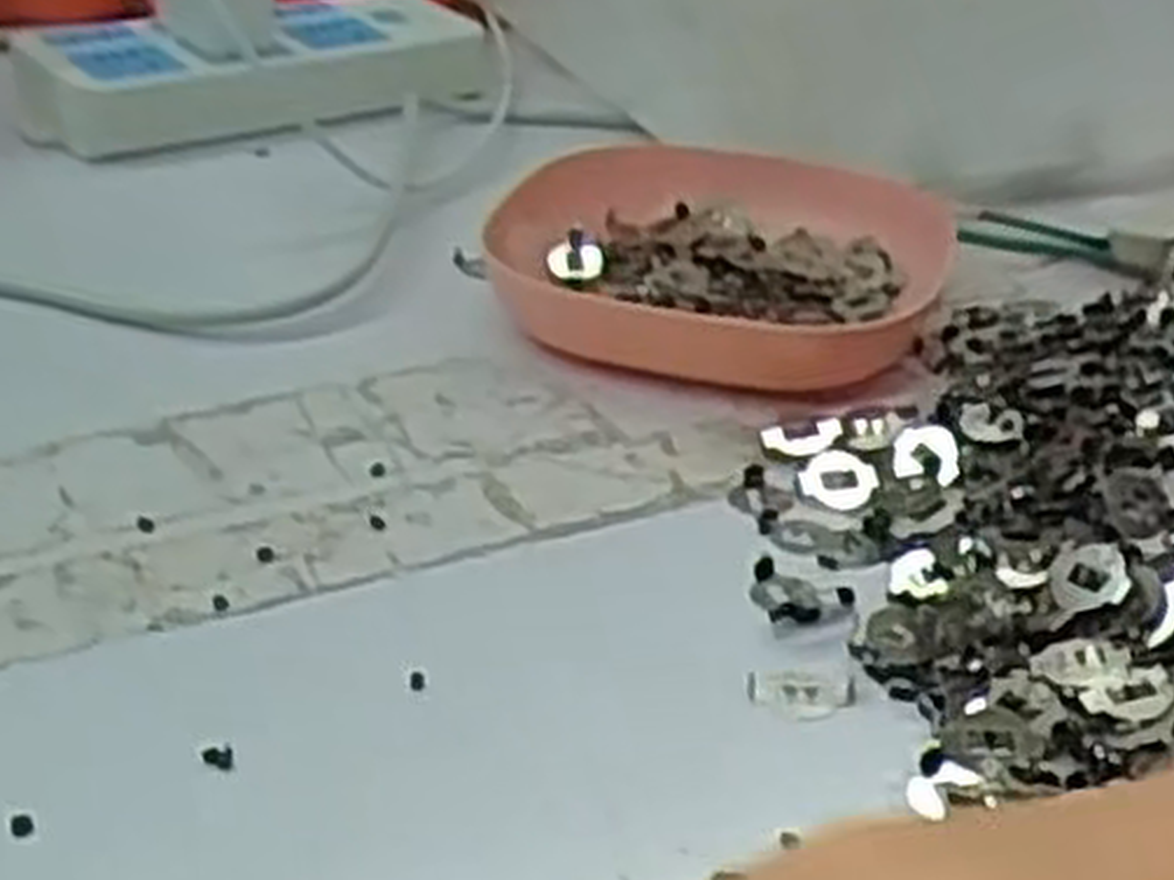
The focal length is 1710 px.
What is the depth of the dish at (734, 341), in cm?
52.1
